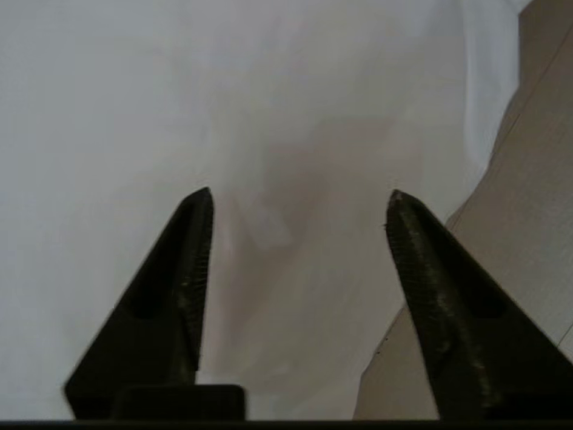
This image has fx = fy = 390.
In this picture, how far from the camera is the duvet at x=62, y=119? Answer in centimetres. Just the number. 16.2
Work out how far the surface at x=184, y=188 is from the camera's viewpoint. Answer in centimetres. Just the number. 16.7
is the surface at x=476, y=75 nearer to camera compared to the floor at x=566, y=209 Yep
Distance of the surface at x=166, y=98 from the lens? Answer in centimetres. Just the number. 15.6
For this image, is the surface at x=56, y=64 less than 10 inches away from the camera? Yep
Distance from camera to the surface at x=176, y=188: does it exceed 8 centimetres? Yep
